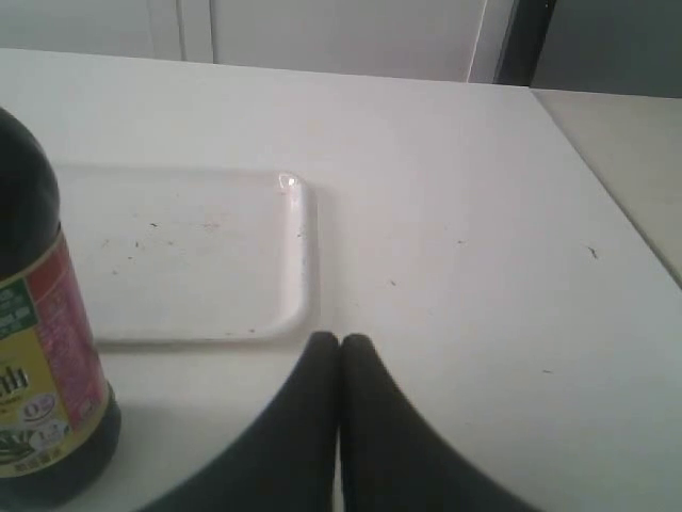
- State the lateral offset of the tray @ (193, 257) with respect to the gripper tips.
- 10.1 centimetres to the left.
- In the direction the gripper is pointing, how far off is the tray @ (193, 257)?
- Approx. 24.7 centimetres.
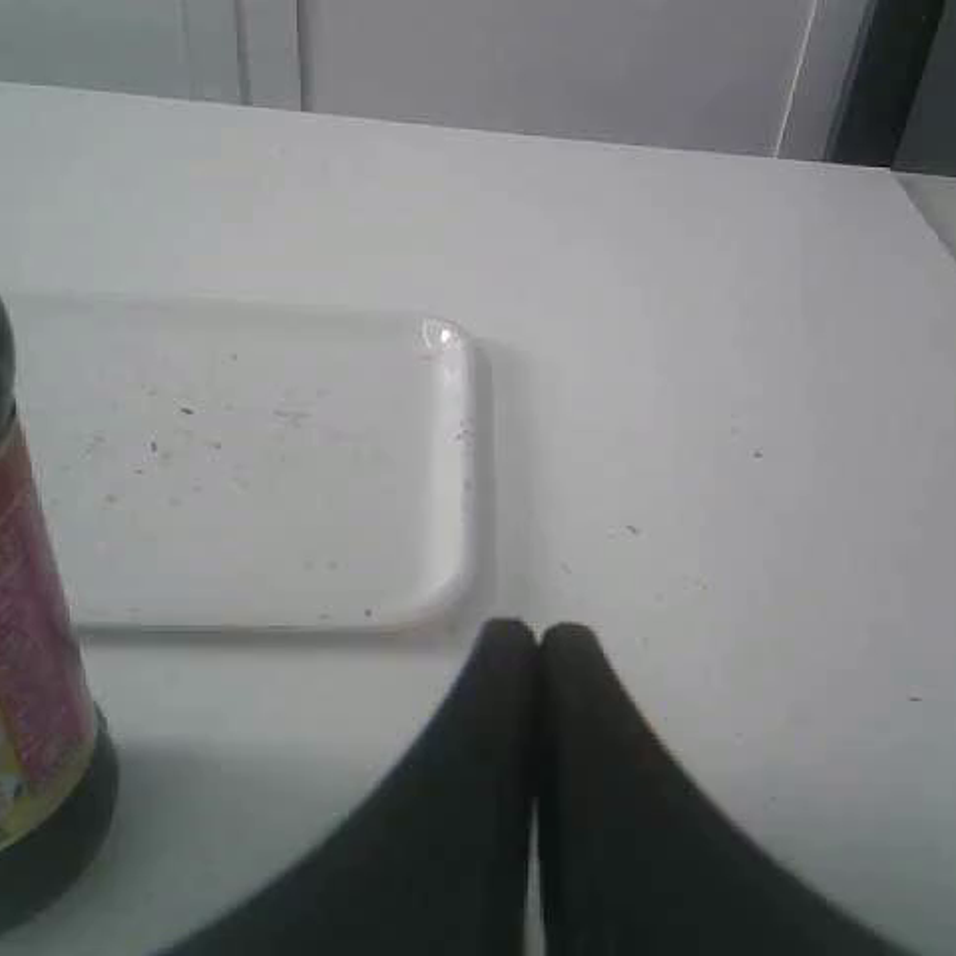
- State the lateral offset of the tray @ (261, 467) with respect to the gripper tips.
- 10.3 centimetres to the left.
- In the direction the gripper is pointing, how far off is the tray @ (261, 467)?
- Approx. 25.1 centimetres.
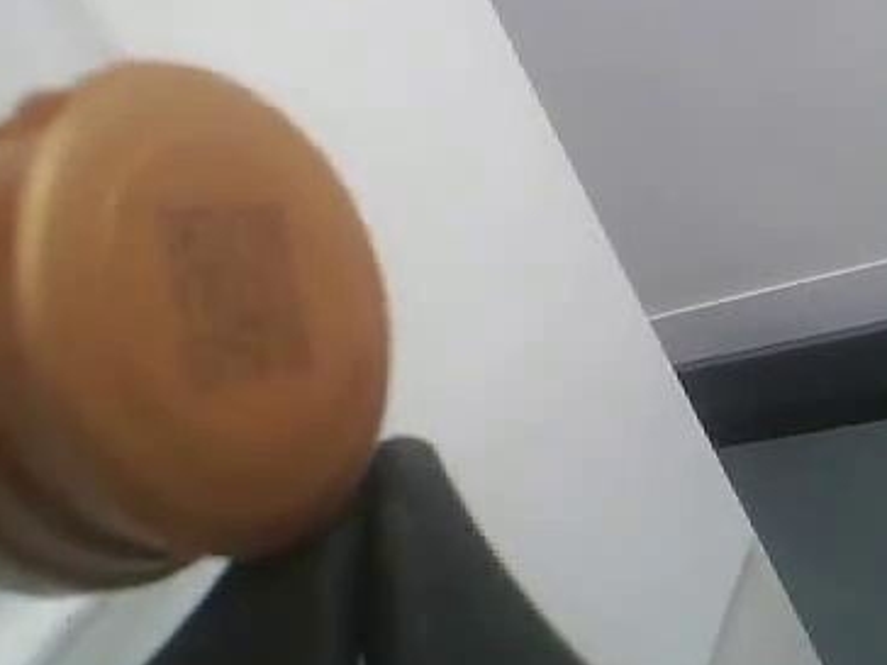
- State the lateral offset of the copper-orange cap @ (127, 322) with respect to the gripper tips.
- 1.7 centimetres to the left.
